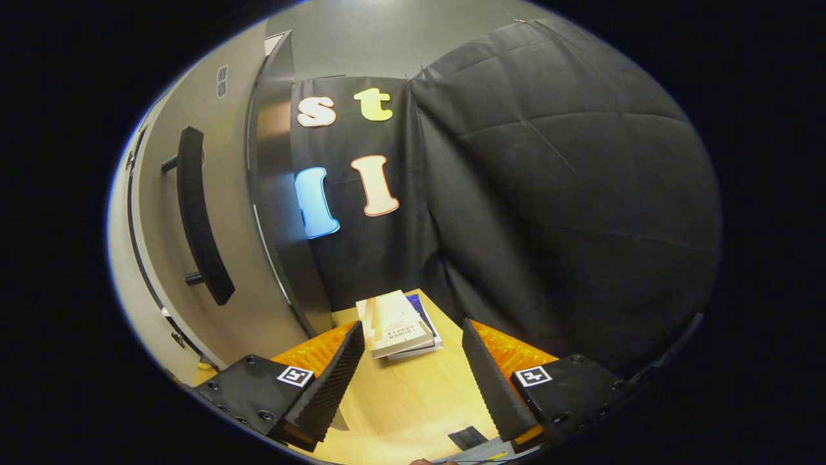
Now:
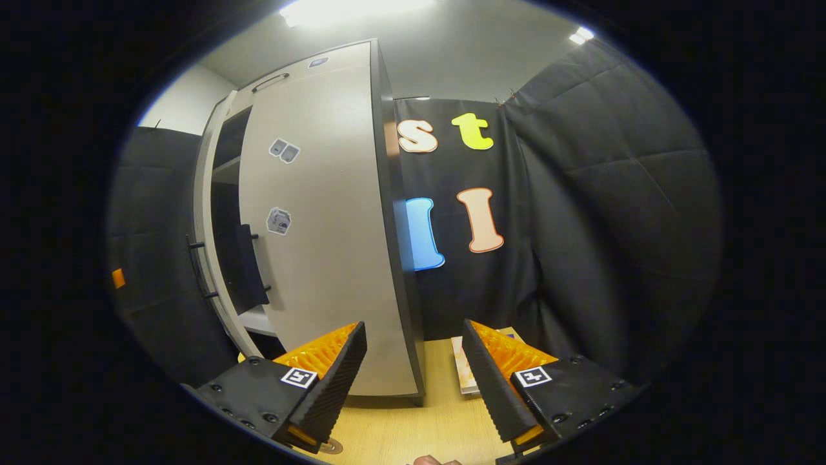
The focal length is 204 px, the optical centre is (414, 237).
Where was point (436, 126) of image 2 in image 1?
[338, 101]
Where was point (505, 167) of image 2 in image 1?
[403, 135]
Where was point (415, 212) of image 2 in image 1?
[307, 181]
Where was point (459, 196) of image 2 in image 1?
[353, 164]
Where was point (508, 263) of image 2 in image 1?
[408, 225]
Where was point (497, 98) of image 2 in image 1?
[406, 74]
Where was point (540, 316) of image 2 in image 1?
[448, 277]
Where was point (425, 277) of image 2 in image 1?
[320, 244]
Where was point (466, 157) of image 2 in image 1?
[363, 128]
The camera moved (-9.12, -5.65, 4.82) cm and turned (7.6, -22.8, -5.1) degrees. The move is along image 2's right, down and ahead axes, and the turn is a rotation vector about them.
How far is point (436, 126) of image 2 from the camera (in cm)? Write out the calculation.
In image 1: (338, 101)
Lens distortion: too large to triangulate
Depth: about 88.2 cm
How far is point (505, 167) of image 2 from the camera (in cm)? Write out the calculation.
In image 1: (403, 135)
Lens distortion: too large to triangulate
Depth: about 91.8 cm
